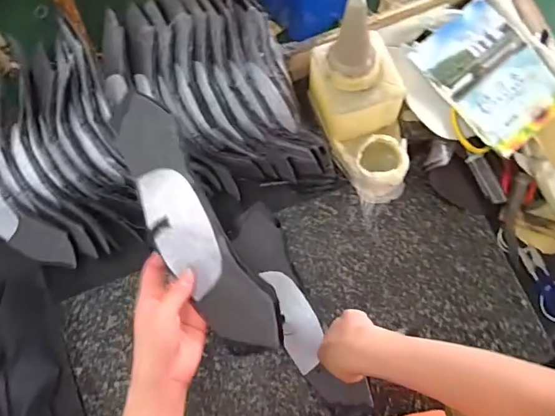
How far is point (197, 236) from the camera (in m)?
0.482
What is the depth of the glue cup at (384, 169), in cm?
69.8
